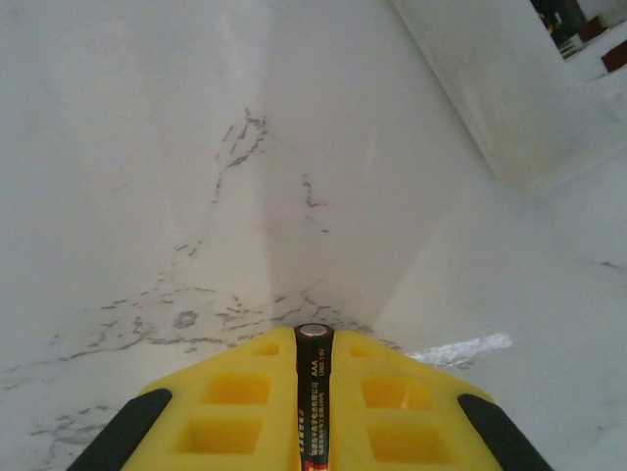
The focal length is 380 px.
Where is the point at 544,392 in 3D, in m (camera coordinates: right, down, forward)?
(0.061, 0.042, 0.100)

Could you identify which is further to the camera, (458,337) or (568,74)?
(458,337)

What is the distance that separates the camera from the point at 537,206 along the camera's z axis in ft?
0.305

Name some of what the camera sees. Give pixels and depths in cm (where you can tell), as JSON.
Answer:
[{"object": "marble table", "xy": [196, 196], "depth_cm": 8.8}, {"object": "dark battery", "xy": [313, 397]}]

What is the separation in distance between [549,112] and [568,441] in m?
0.088

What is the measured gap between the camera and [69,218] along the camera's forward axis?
0.086m

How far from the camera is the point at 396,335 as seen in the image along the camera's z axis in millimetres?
95

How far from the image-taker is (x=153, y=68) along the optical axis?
8.3 cm

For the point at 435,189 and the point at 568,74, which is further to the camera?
the point at 435,189

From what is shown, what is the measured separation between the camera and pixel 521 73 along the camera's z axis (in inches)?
2.80

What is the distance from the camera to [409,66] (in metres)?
0.087

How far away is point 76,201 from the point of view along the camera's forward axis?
0.086 m

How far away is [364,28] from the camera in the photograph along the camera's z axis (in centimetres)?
8.5

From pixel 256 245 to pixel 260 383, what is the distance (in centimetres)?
3.1

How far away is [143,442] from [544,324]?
0.309 ft

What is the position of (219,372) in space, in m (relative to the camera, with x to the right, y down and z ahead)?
(-0.017, 0.026, 0.071)
